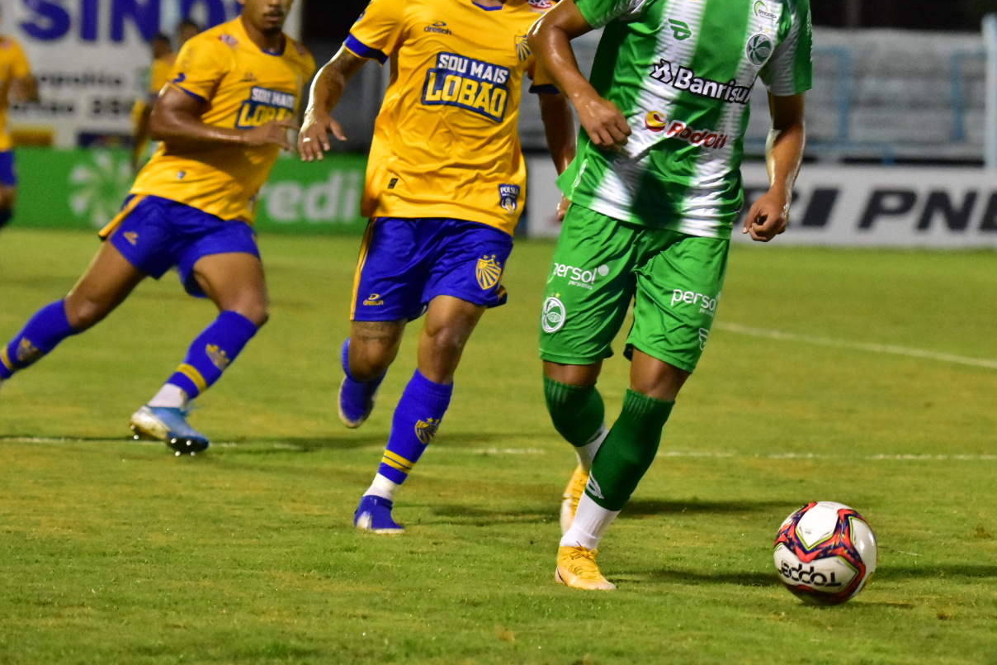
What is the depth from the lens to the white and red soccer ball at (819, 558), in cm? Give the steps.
Edges: (773, 552), (877, 552)
True size across the view ≈ 29.6 cm
Size in the image = 877 − 773 = 104 px
Focal length ≈ 3900 px
Depth = focal length × true size ÷ size in the image = 3900 × 29.6 ÷ 104 = 1110.0 cm
